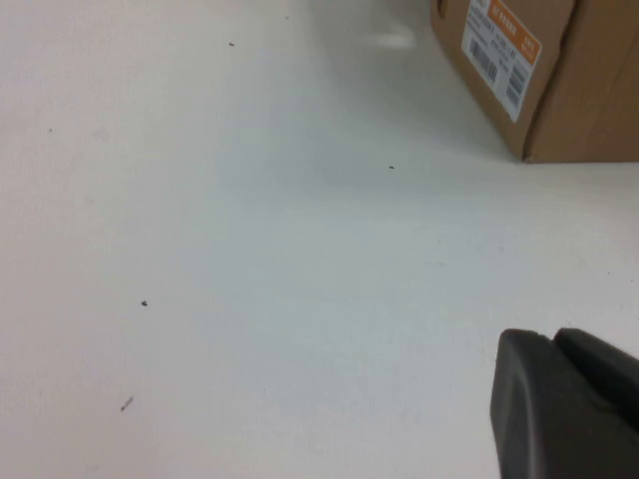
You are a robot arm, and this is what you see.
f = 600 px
If I drew a straight line from the spot at pixel (538, 80) to the spot at pixel (588, 299), how long would it be, in cm? Round it. 13
If I drew a straight line from the spot at pixel (368, 92) to the spot at pixel (363, 357), how long would it be, in cm? Round it. 23
If I drew a straight line from the spot at pixel (611, 329) to the spot at pixel (218, 22), how long would it be, in cm? Round it. 38
Find out if the spot at pixel (368, 92) is farther than 20 centimeters from the camera
Yes or no? Yes
